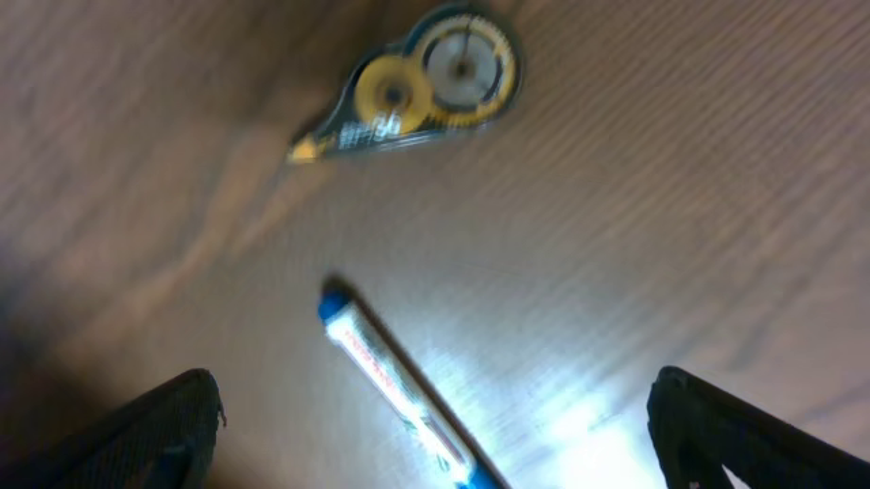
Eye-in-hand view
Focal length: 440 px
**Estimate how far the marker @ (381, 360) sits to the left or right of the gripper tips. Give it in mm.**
left: 21 mm

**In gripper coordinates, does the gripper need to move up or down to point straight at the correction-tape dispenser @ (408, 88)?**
up

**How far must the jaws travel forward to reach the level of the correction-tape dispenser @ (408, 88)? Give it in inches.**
around 4.1 in

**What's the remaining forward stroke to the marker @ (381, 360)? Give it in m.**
around 0.077 m

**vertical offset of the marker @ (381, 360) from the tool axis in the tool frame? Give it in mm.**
down: 52 mm

